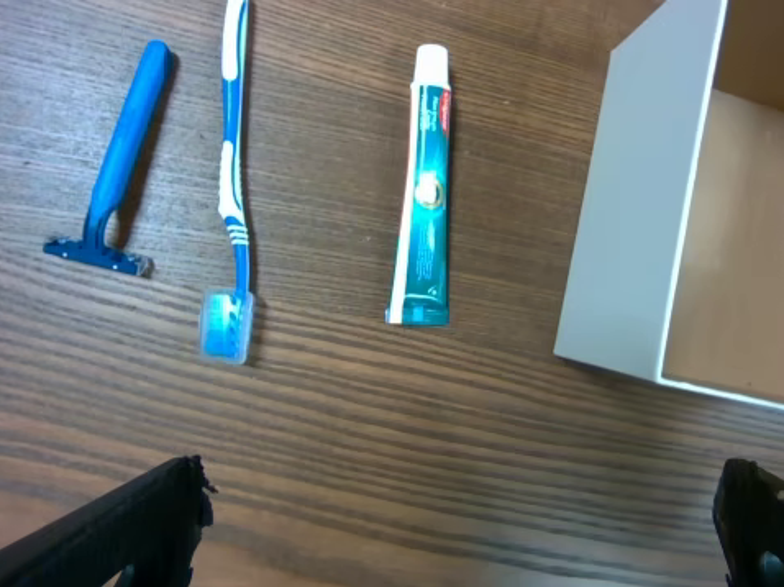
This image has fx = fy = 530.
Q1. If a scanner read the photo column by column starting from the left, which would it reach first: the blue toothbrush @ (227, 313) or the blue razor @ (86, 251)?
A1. The blue razor.

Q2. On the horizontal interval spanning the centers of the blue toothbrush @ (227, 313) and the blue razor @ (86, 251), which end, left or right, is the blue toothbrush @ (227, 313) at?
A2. Right.

